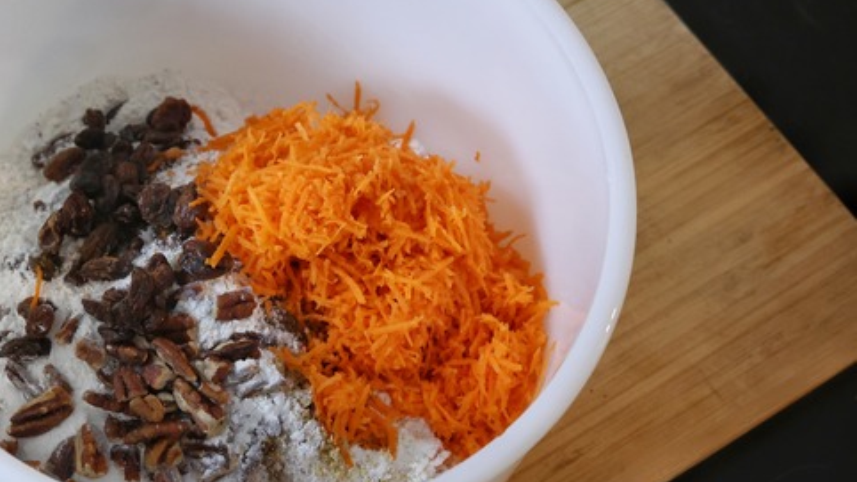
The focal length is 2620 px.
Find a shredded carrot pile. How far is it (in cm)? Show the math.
Pixel: (379, 276)
Endpoints: (248, 120), (507, 422)
Size in the image = sqrt((507 - 248)**2 + (422 - 120)**2) = 398 px
Actual size ~ 11.4 cm
Depth = focal length * actual size / size in the image = 2620 * 11.4 / 398 = 75.0 cm
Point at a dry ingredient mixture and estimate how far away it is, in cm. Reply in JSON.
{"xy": [223, 308], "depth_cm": 74.7}
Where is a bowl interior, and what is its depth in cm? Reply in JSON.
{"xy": [239, 31], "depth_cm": 82.6}
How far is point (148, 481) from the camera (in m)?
0.735
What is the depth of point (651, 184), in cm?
81.5
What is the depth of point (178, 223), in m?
0.765
